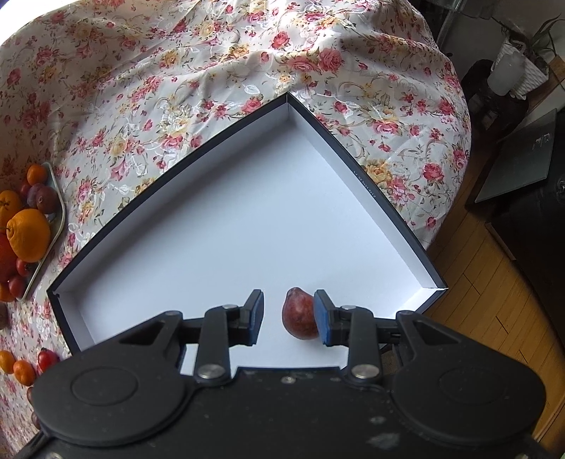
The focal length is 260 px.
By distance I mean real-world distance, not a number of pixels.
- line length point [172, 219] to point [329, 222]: 148 mm
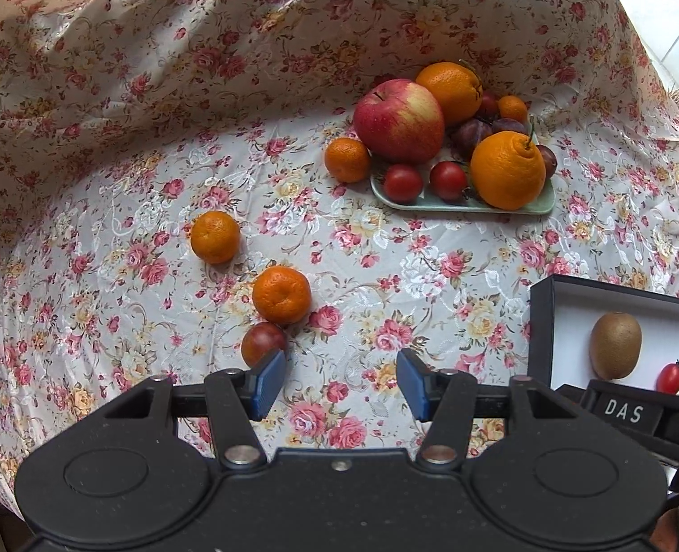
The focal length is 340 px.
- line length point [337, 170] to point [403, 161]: 57 mm
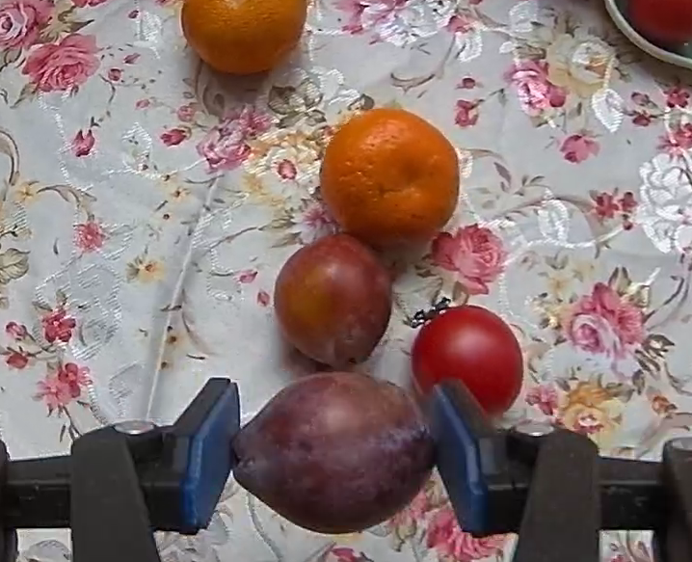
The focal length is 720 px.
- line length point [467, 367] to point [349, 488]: 98 mm
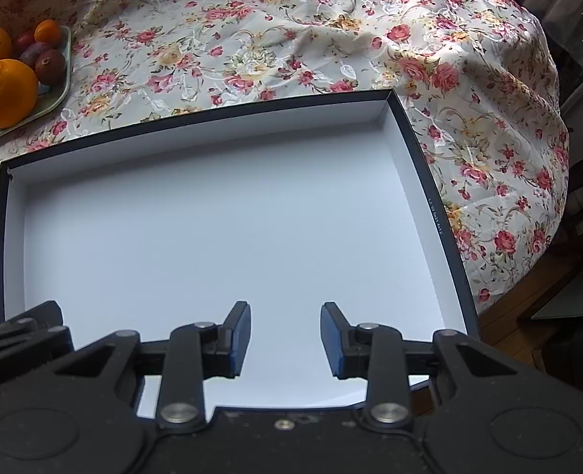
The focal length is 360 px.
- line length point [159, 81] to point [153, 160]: 91 mm
